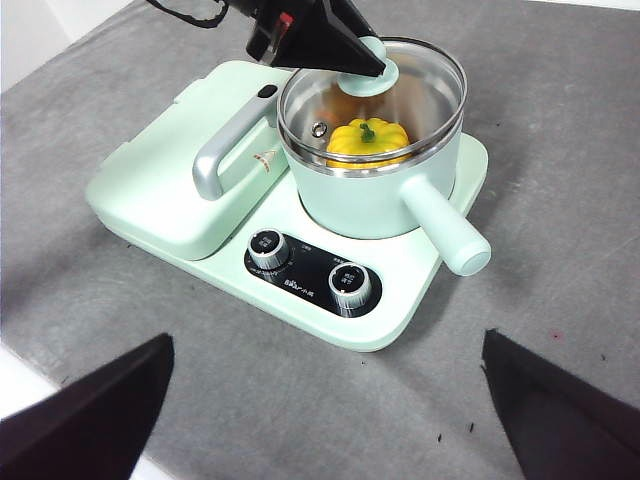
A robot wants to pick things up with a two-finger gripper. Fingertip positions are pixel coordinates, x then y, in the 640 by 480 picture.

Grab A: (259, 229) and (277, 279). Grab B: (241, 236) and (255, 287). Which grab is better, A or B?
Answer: A

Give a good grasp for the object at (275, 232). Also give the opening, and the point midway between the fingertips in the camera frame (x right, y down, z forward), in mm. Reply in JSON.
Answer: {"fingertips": [[248, 229], [295, 277]], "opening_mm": 76, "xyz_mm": [-52, 12, 407]}

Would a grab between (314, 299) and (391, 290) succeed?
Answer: Yes

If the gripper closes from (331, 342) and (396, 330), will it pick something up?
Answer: No

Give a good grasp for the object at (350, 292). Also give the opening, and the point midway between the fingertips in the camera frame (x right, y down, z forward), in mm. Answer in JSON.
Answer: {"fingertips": [[319, 295], [384, 281]], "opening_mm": 54, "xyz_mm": [20, 41, 370]}

